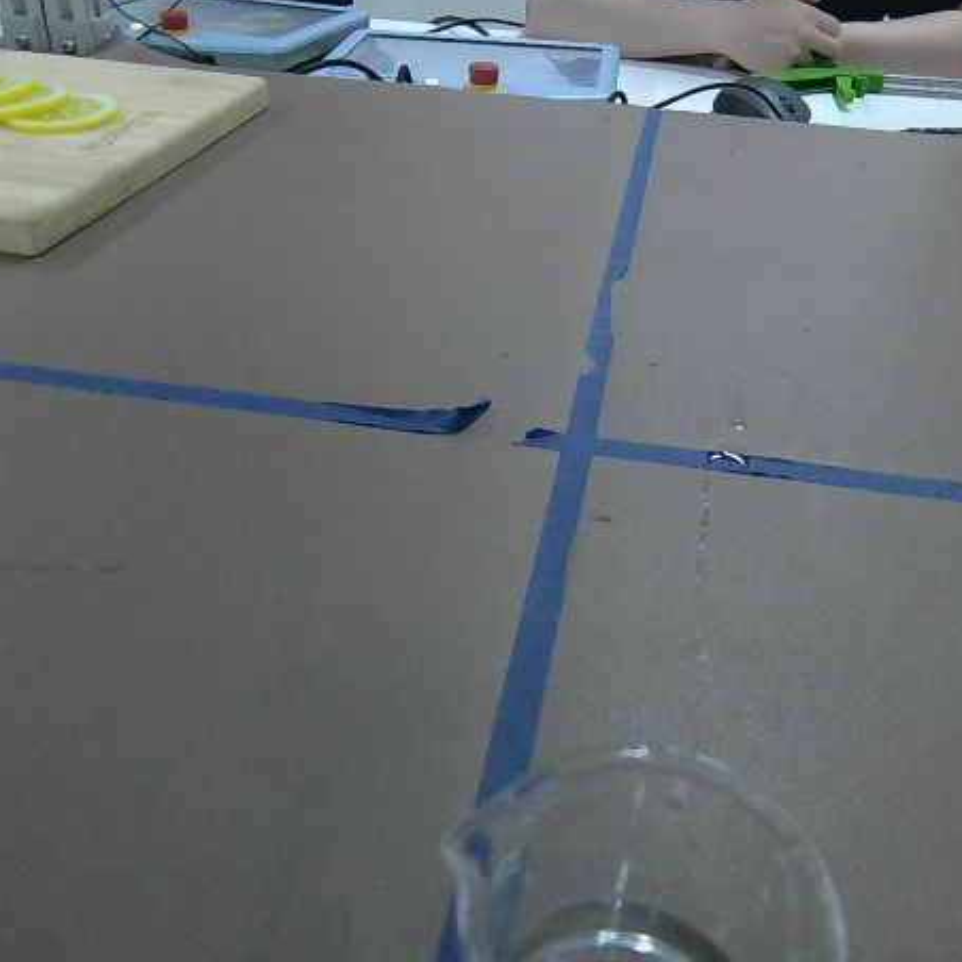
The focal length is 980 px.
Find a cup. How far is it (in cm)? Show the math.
Pixel: (631, 854)
Opposite edges: (443, 853), (816, 853)
Size in the image = 816 - 443 = 373 px
True size ≈ 7.5 cm
Distance = focal length × true size / size in the image = 980 × 7.5 / 373 = 19.7 cm
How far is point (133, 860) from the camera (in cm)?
19.0
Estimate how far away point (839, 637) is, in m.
0.253
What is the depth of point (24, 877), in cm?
18.6
